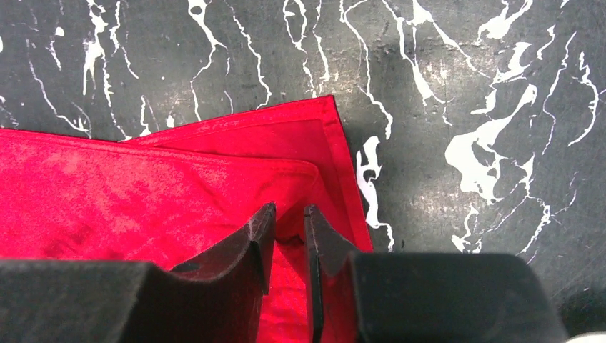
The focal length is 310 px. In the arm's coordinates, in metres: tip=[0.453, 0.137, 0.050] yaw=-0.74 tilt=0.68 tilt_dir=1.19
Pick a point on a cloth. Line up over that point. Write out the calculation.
Cloth: pixel (141, 199)
Going straight down, the gripper lands at: (302, 194)
Gap right in the picture ≈ -0.113 m
Gap up in the picture ≈ -0.014 m
Picture right, in the arm's axes = (cos(yaw), sin(yaw)) = (cos(-0.74), sin(-0.74)) = (0.738, -0.674)
Picture up, in the arm's axes = (-sin(yaw), cos(yaw)) = (0.674, 0.738)
Move = gap right × picture right + gap up × picture up = -0.113 × (0.738, -0.674) + (-0.014) × (0.674, 0.738) = (-0.093, 0.066) m
New position = tip + move = (0.453, 0.137) + (-0.093, 0.066) = (0.360, 0.203) m
Length of the move = √((-0.093)² + 0.066²) = 0.114 m
Lined up already (within 0.02 m)? 0.114 ≥ 0.02, so no
